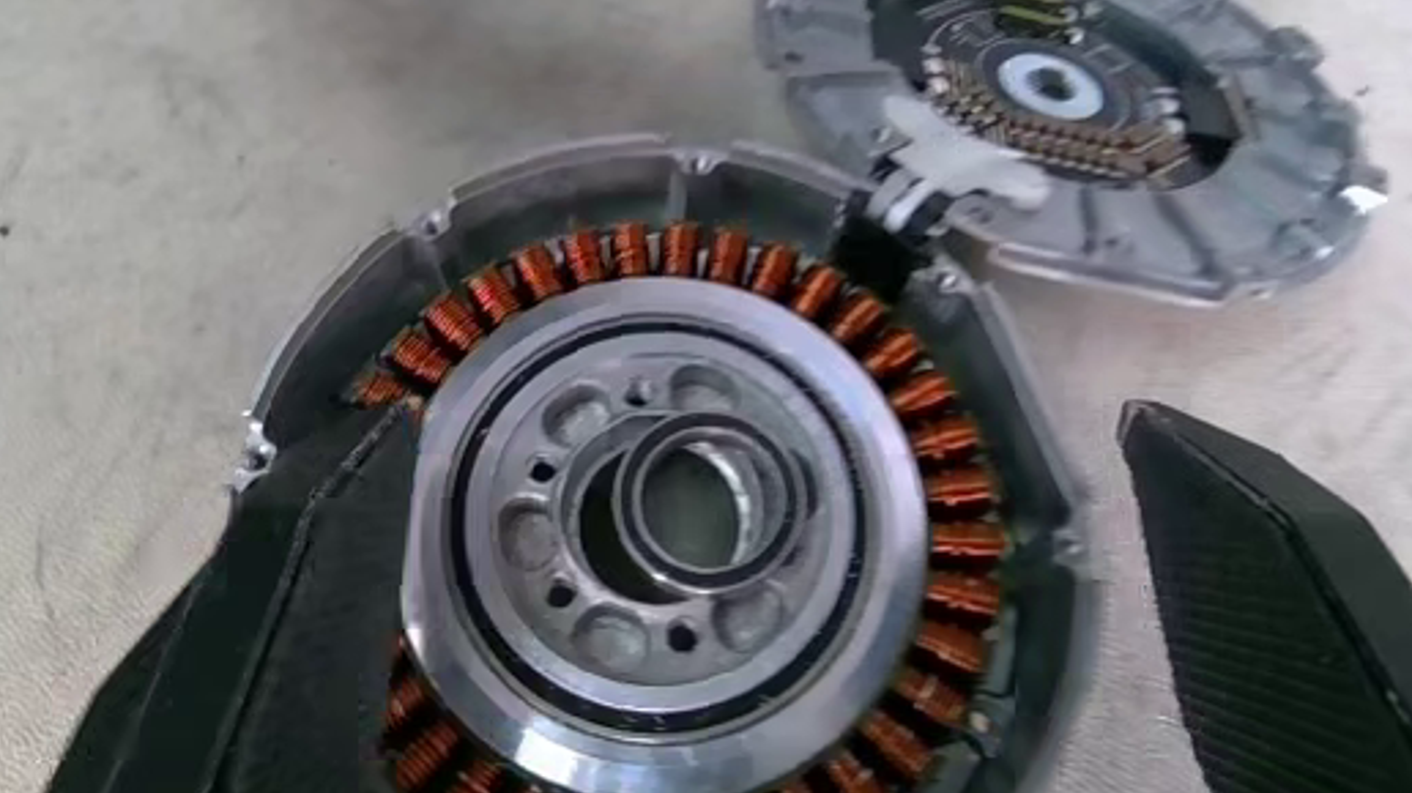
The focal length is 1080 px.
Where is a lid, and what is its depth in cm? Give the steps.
Location: (1052, 94)
Edge pixels: (756, 27), (1377, 169)
Size in pixels = √((1377 - 756)² + (169 - 27)²) = 637 px
Physical size ≈ 9.0 cm
Distance from the camera = focal length · physical size / size in pixels = 1080 · 9.0 / 637 = 15.3 cm
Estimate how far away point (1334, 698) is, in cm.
6.9
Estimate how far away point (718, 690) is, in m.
0.11
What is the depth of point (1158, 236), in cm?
13.4
